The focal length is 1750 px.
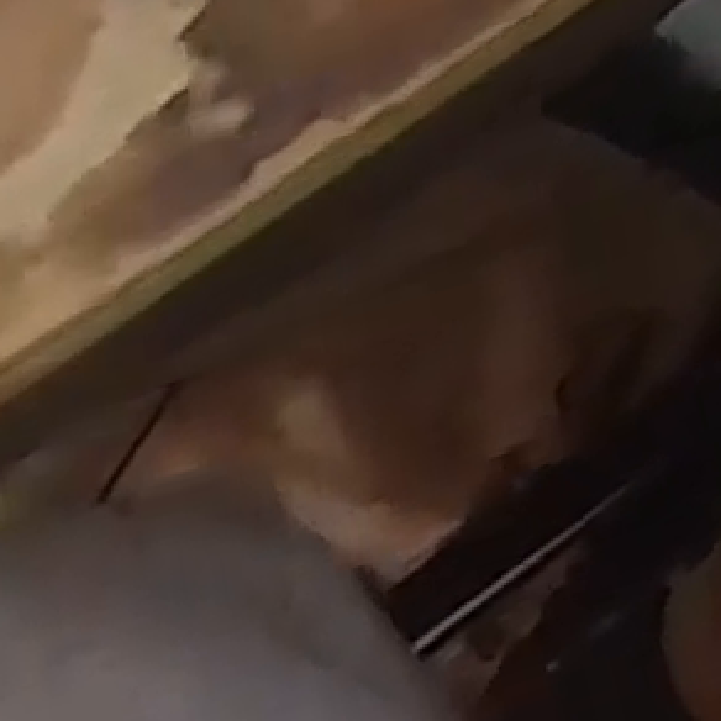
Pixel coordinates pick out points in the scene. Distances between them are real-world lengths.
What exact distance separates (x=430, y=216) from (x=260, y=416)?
0.174 metres

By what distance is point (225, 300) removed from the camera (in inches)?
42.50

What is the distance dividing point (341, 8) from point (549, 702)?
0.741m

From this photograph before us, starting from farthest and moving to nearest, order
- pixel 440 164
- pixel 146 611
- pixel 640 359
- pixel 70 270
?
1. pixel 640 359
2. pixel 440 164
3. pixel 146 611
4. pixel 70 270

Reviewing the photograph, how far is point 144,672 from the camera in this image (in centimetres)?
43.4

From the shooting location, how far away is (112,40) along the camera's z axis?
422 mm

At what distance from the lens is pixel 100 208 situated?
40.2 cm

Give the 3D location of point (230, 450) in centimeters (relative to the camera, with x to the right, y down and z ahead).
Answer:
(-8.2, 5.7, 111.3)

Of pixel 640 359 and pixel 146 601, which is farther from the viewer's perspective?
pixel 640 359

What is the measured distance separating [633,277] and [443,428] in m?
0.250

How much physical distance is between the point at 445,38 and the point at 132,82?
0.248 feet

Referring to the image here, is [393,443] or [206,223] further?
[393,443]

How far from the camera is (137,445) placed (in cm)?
110.4

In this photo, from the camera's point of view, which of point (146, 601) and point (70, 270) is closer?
point (70, 270)

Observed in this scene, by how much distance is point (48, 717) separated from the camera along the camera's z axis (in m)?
0.432

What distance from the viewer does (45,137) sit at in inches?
16.21

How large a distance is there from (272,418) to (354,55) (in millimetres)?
704

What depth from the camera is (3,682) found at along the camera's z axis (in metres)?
0.434

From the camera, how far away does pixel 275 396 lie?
3.609 ft

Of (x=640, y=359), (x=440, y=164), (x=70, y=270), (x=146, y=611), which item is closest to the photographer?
(x=70, y=270)

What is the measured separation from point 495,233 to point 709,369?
16.8 centimetres

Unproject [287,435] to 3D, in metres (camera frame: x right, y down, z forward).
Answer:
(-0.046, 0.047, 1.107)

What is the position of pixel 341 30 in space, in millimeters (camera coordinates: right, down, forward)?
(-4, -78, 413)
